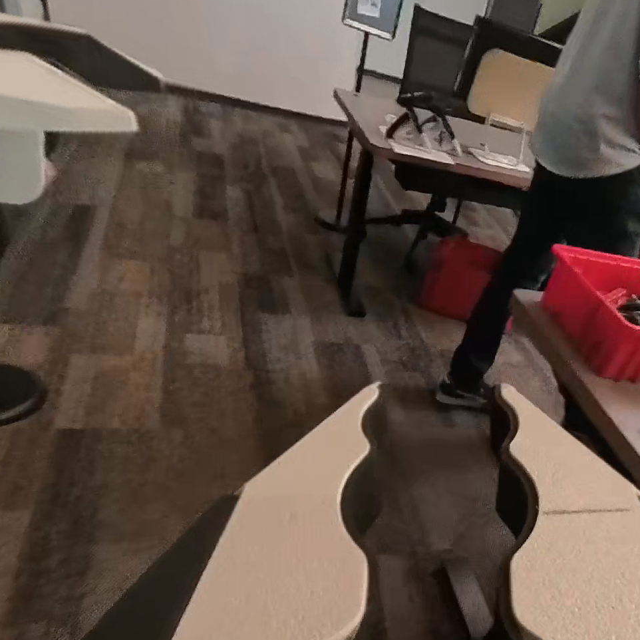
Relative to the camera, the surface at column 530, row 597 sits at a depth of 0.2 feet.
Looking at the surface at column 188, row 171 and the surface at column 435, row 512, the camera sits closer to the surface at column 435, row 512.
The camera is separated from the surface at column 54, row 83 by 0.6 feet.
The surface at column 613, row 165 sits 4.3 feet from the camera.
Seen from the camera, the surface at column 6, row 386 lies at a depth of 5.5 feet.
